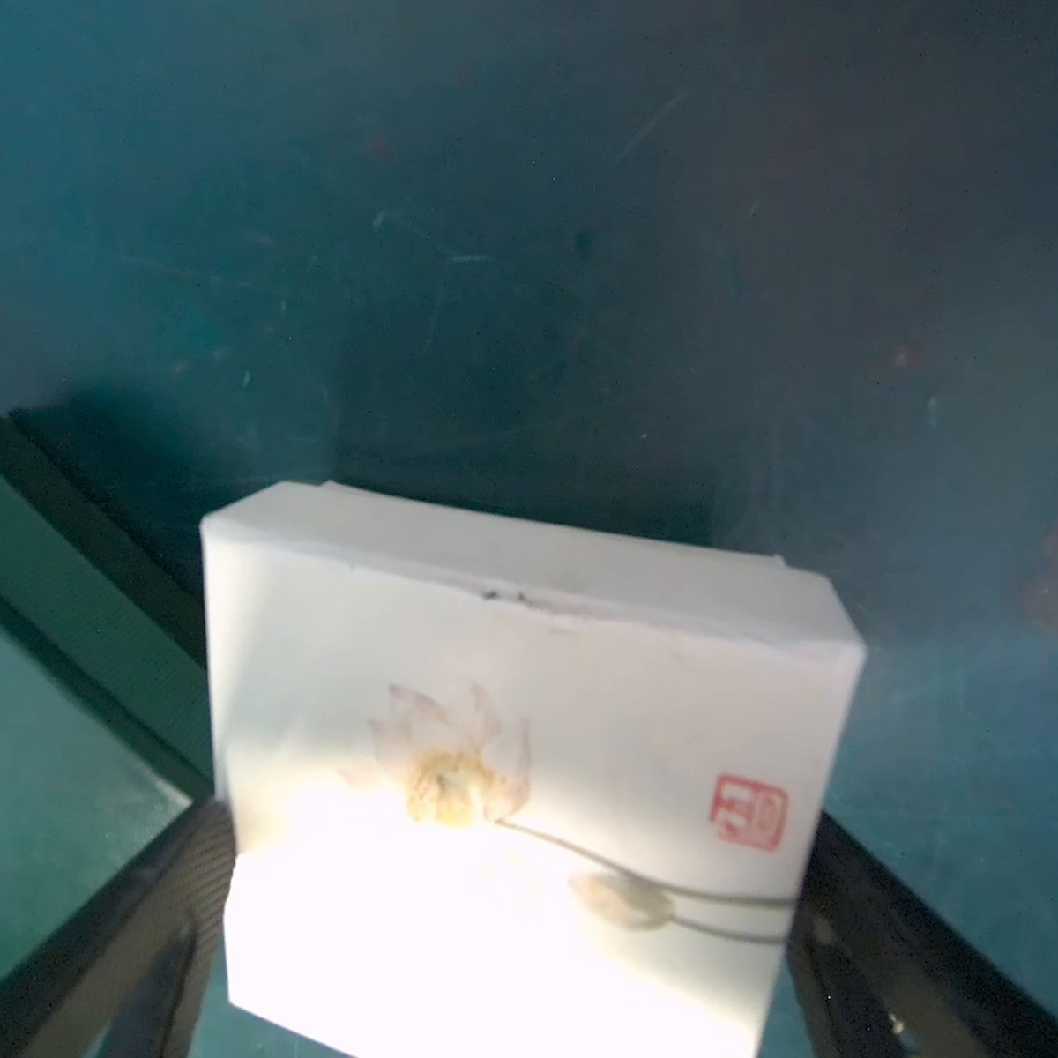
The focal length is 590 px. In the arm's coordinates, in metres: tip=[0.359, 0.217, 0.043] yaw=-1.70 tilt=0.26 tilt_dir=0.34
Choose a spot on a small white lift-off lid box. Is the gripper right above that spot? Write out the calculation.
Small white lift-off lid box: pixel (517, 733)
Where the gripper would land: (486, 849)
Error right in the picture ≈ 0.005 m
Error up in the picture ≈ 0.026 m
Picture right, in the arm's axes = (cos(yaw), sin(yaw)) = (cos(-1.70), sin(-1.70)) = (-0.129, -0.992)
Picture up, in the arm's axes = (-sin(yaw), cos(yaw)) = (0.992, -0.129)
Move = error right × picture right + error up × picture up = 0.005 × (-0.129, -0.992) + 0.026 × (0.992, -0.129) = (0.025, -0.008) m
Goal = tip + move = (0.359, 0.217) + (0.025, -0.008) = (0.384, 0.209) m
Length of the move = √(0.025² + (-0.008)²) = 0.026 m
Lined up (within 0.02 m)? 0.026 ≥ 0.02, so no
